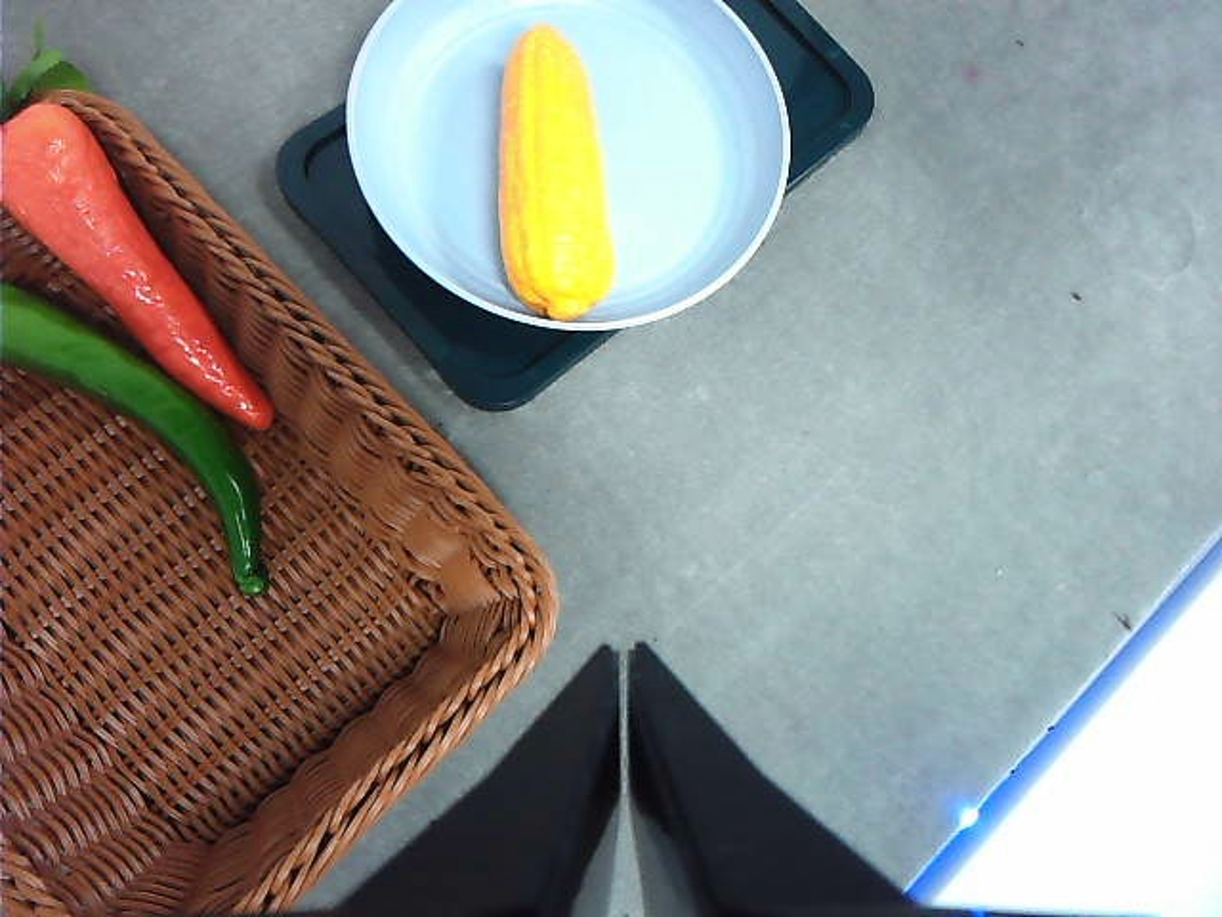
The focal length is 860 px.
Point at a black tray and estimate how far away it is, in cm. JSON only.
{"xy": [499, 362], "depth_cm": 39.7}
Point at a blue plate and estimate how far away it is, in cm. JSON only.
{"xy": [694, 125], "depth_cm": 43.8}
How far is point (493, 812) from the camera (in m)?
0.079
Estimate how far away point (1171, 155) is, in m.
0.480
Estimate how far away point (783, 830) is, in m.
0.075
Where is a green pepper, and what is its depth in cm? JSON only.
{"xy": [44, 342], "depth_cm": 33.1}
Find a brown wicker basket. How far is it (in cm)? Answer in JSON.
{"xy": [205, 740], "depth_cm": 33.4}
